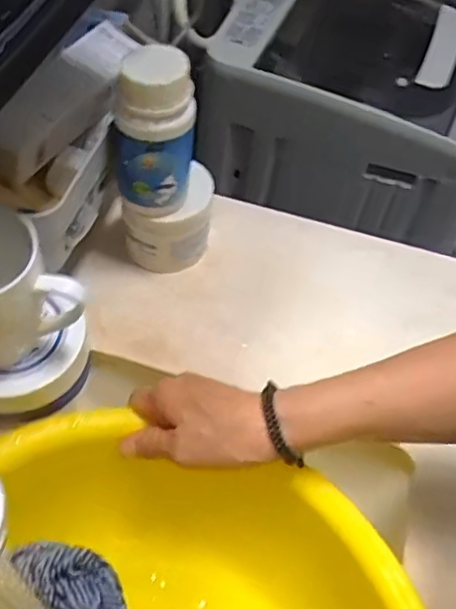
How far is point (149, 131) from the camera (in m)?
0.451
